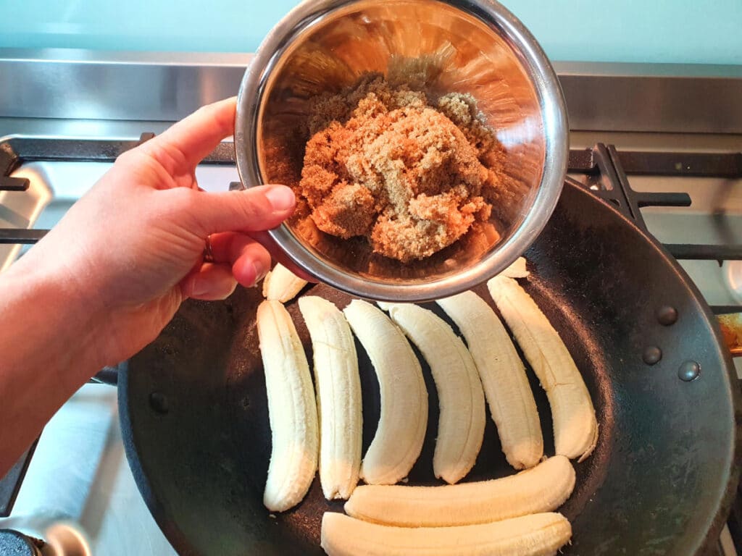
**Question:** the depth at the peeled banana slice located at <467, 498>?
**Answer:** roughly 438 millimetres

**Question:** Please, the length of the peeled banana slice located at <467, 498>?
**Answer:** roughly 145 millimetres

**Question:** Not the length, the width: how wide is the peeled banana slice located at <467, 498>?
**Answer:** roughly 26 millimetres

